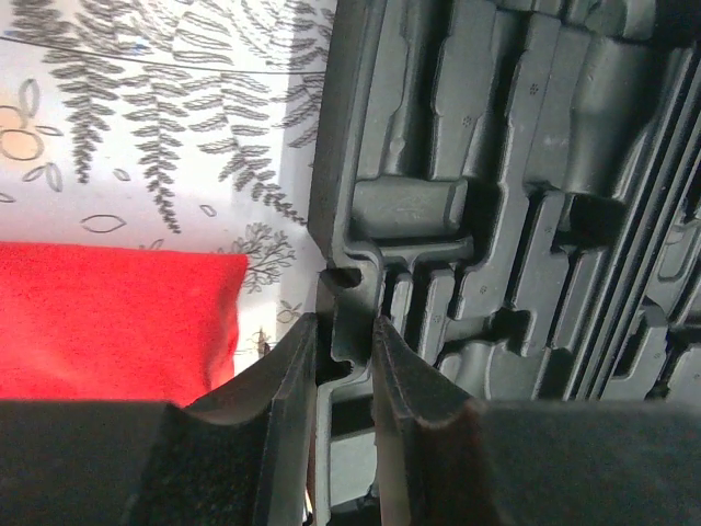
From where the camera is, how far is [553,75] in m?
0.141

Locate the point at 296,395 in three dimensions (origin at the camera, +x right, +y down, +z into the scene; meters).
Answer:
(-0.013, 0.028, 0.095)

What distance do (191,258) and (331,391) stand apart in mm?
65

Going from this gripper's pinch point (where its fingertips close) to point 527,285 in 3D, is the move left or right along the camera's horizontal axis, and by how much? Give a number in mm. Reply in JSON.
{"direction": "right", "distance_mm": 73}

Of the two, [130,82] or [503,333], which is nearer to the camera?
[130,82]

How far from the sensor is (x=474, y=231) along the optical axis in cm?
15.9

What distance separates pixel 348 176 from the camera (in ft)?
0.402

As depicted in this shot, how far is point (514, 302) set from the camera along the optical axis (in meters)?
0.171

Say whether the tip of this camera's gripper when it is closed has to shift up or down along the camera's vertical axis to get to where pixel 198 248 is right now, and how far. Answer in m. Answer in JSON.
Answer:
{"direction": "up", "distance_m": 0.025}

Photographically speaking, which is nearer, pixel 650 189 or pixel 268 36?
pixel 268 36

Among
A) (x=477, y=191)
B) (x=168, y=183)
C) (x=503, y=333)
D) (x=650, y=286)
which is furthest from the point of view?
(x=650, y=286)

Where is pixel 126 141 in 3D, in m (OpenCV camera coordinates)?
(-0.063, -0.035, 0.117)

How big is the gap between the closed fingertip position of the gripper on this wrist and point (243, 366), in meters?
0.044

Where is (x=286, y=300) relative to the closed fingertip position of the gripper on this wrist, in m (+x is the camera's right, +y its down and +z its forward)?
(-0.021, -0.007, 0.009)

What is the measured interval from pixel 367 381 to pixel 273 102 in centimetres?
10.3

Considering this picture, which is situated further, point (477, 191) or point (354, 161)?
point (477, 191)

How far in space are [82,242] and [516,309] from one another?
0.507ft

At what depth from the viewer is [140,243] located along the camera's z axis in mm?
128

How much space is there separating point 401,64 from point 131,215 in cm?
9.0

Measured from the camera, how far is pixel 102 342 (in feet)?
0.364

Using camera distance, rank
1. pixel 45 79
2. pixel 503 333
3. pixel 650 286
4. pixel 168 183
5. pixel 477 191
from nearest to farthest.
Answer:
pixel 45 79
pixel 168 183
pixel 477 191
pixel 503 333
pixel 650 286

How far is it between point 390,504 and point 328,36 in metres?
0.129

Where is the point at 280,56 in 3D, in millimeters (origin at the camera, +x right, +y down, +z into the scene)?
(-21, -63, 125)

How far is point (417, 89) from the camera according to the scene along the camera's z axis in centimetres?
12.9

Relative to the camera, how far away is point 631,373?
0.227 meters

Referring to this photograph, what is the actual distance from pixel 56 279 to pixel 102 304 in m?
0.013

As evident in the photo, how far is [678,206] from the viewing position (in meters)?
0.178
